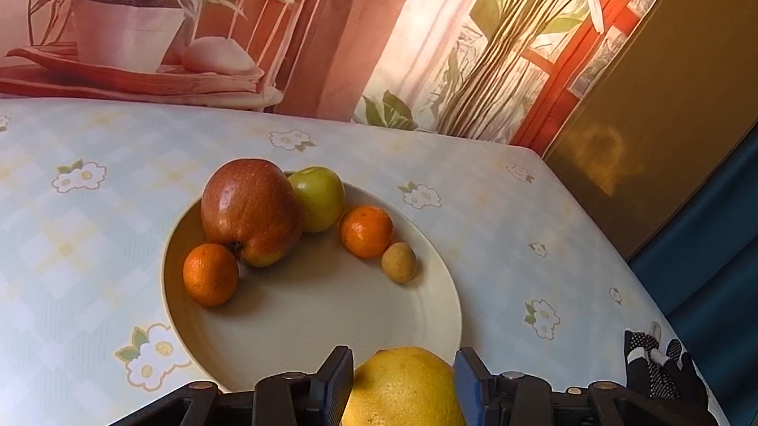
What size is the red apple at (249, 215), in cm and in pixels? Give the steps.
Physical span ~ 5.7 cm
Opposite edges: (230, 249), (278, 168)
Span in pixels = sqrt((278 - 230)**2 + (249 - 168)**2) = 94 px
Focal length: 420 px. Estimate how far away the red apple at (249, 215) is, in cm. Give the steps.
Distance = focal length * physical span / span in pixels = 420 * 5.7 / 94 = 25.5 cm
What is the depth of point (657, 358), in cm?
36.6
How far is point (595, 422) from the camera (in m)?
0.08
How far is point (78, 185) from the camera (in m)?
0.24
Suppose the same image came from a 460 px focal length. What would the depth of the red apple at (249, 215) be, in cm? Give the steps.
Distance = focal length * physical span / span in pixels = 460 * 5.7 / 94 = 27.9 cm
